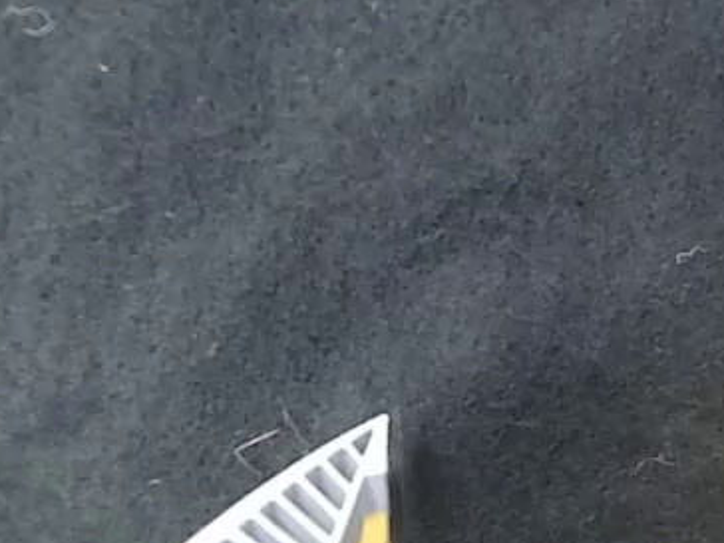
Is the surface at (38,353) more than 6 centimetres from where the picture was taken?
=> Yes.
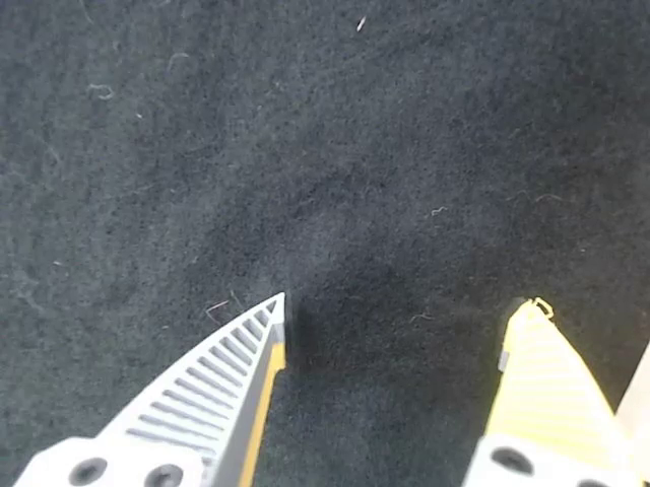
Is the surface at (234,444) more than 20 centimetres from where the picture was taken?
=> No.
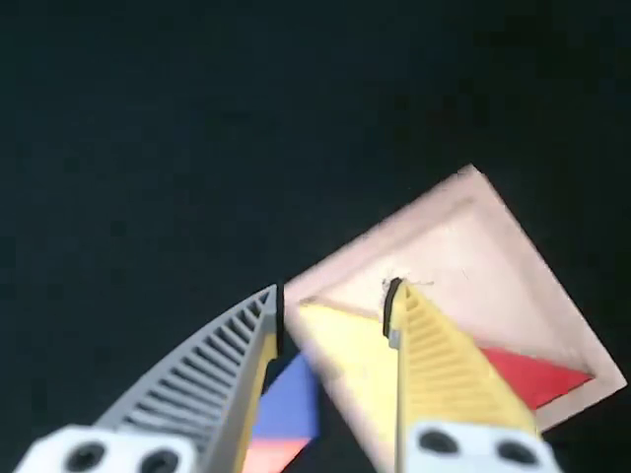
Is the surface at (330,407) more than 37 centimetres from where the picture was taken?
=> No.
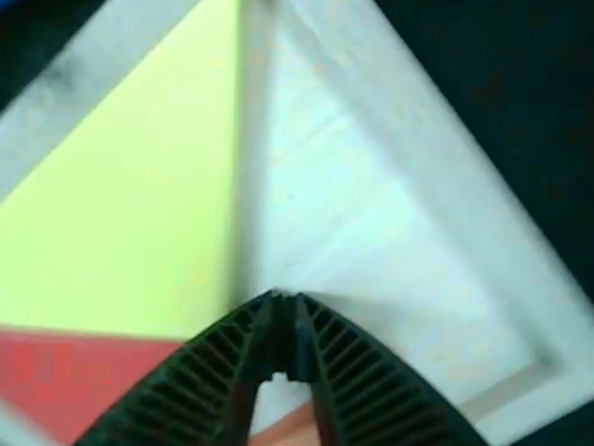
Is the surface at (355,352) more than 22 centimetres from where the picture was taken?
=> No.
